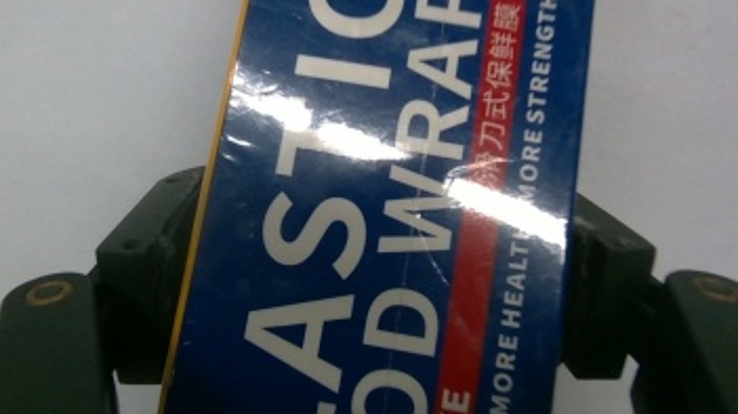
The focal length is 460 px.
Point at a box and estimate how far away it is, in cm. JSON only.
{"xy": [369, 318], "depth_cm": 5.4}
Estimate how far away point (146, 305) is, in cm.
6.5
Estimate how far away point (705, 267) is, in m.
0.11
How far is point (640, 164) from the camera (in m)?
0.12
